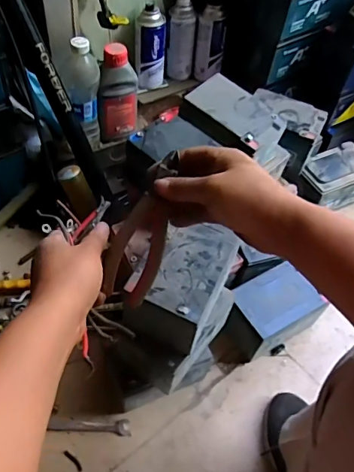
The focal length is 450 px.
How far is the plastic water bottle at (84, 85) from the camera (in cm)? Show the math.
Edges: (87, 38), (87, 137)
Real size ≈ 18.5 cm
Size in the image = 137 - 38 = 99 px
Distance = focal length * real size / size in the image = 450 * 18.5 / 99 = 84.1 cm
